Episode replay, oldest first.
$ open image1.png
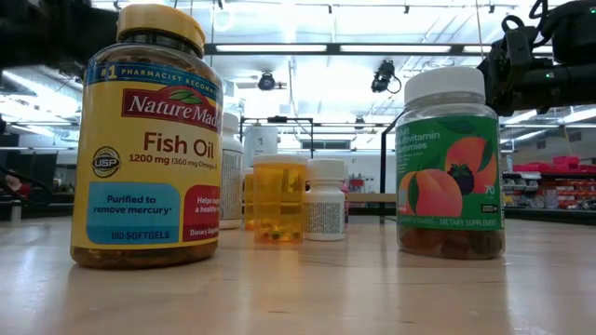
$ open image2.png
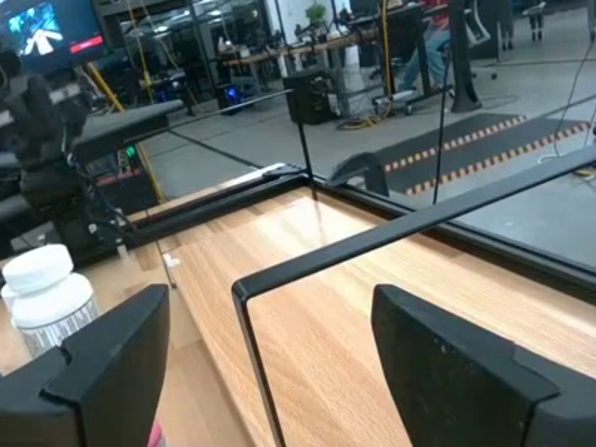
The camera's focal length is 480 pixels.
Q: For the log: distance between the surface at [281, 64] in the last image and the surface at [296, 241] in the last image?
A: That's roughly 4310 mm.
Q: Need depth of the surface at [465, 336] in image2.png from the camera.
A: Depth: 82 mm.
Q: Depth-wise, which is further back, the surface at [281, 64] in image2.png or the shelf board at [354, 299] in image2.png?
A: Looks like the surface at [281, 64] in image2.png.
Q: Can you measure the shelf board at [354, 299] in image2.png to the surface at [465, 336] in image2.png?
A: Best guess: 312 mm.
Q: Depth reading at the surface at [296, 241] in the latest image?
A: Depth: 513 mm.
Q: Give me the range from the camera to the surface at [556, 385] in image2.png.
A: It's about 67 mm away.
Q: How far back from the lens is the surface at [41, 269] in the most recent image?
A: Estimated at 301 mm.
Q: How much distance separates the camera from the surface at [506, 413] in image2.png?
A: Around 68 mm.
